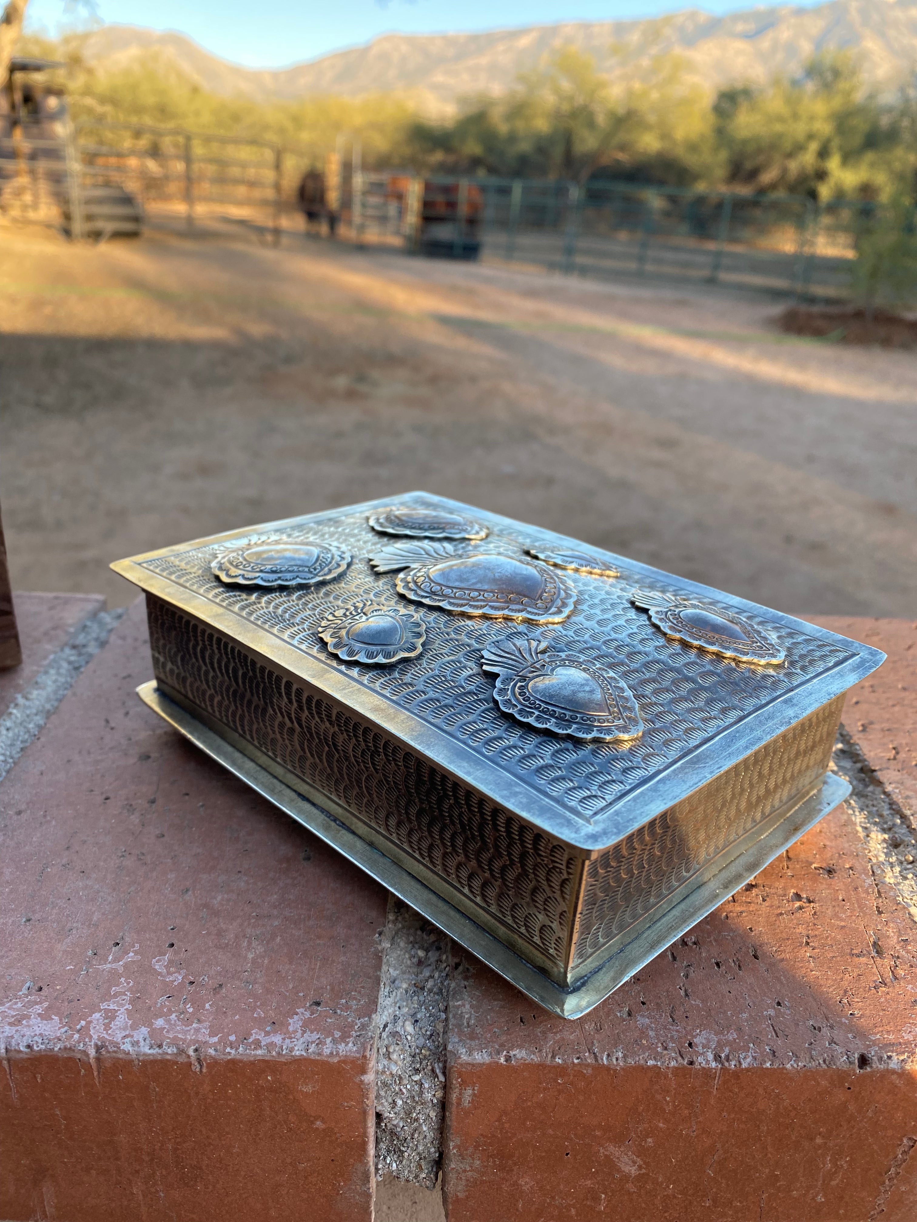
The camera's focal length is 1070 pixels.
Seen from the camera, which is farther off, the box base rim or the embossed heart ornament at [477, 582]?
Answer:
The embossed heart ornament
